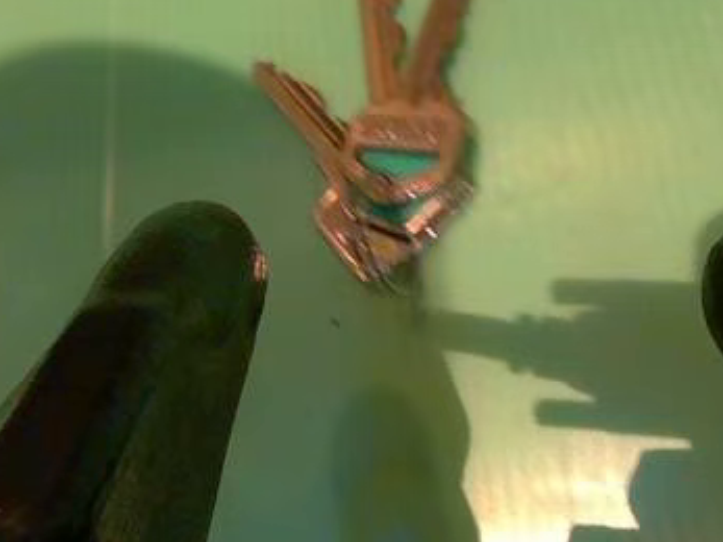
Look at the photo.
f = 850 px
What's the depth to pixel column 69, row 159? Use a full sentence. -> The distance between the lens and pixel column 69, row 159 is 0.17 meters.
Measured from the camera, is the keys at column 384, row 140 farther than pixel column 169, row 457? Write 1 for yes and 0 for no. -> 1
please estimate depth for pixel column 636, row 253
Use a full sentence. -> The image puts pixel column 636, row 253 at a depth of 0.12 meters.
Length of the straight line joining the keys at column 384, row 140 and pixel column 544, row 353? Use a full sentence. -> A string stretched from the keys at column 384, row 140 to pixel column 544, row 353 would measure 0.04 meters.
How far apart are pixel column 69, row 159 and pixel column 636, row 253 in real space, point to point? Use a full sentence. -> distance from pixel column 69, row 159 to pixel column 636, row 253 is roughly 0.11 meters
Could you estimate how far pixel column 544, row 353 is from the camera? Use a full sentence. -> The distance between the lens and pixel column 544, row 353 is 0.12 meters.
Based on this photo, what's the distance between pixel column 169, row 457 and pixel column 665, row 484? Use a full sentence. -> The estimated distance from pixel column 665, row 484 to pixel column 169, row 457 is 0.07 meters.
